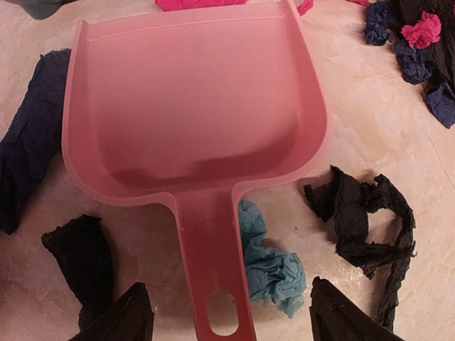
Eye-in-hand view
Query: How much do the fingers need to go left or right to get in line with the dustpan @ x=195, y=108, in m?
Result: 0.020 to the left
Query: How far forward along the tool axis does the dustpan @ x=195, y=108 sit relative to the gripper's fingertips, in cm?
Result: 8.4
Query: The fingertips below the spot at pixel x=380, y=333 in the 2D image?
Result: no
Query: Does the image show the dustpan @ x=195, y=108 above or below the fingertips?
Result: above
